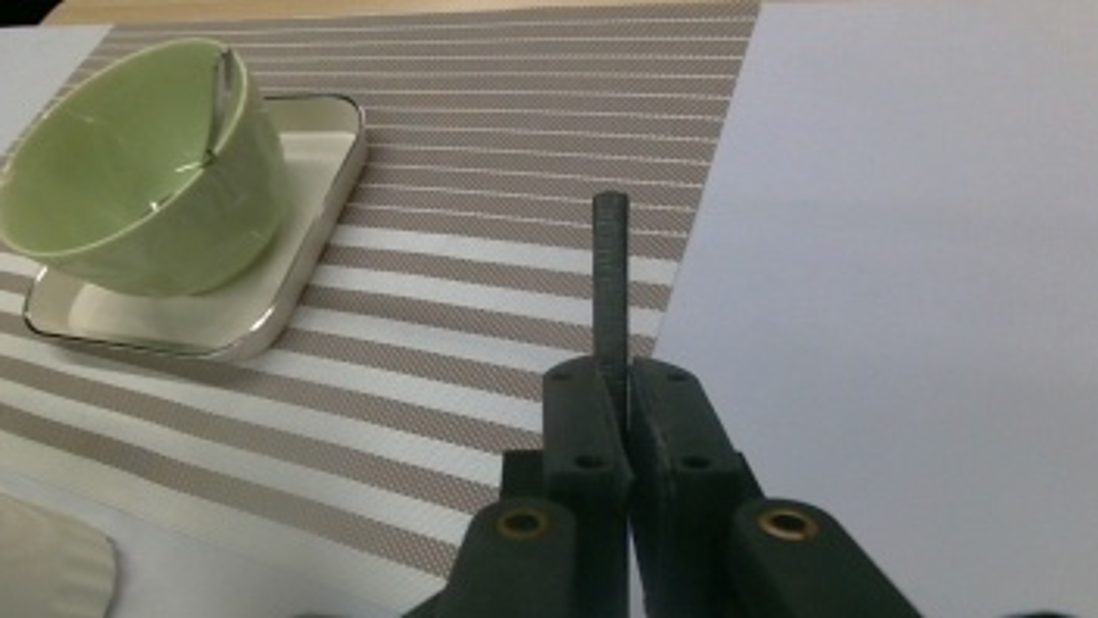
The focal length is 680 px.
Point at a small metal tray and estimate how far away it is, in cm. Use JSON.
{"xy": [216, 326], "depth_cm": 30.4}
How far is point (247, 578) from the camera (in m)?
0.243
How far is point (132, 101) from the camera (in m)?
0.318
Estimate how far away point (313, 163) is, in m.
0.341
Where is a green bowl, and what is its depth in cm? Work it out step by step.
Location: (148, 223)
Endpoints: (17, 249), (271, 122)
Size in pixels = √((271 - 17)² + (249 - 122)²) = 284 px
True size ≈ 11.1 cm
Depth = focal length · true size / size in pixels = 680 · 11.1 / 284 = 26.6 cm
